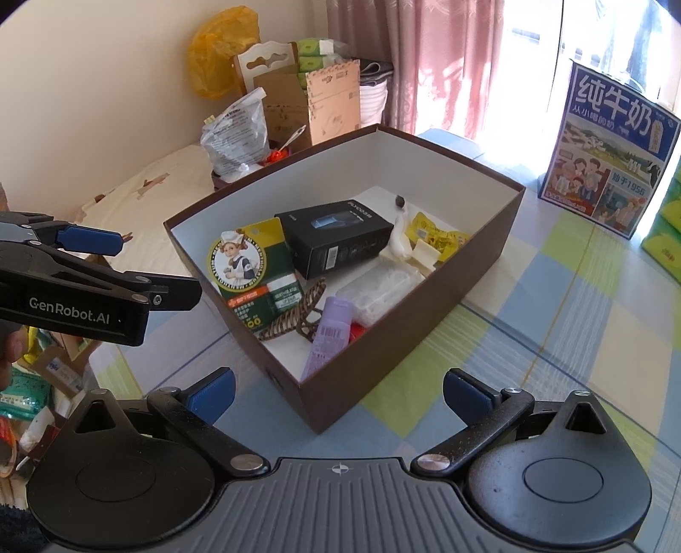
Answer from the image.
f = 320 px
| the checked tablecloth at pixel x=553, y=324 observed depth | 0.331 meters |
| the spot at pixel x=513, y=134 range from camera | 1.282 meters |
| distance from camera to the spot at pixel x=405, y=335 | 0.270 meters |
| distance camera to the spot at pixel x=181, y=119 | 1.294 meters |
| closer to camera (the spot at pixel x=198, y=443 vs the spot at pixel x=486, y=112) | the spot at pixel x=198, y=443 |
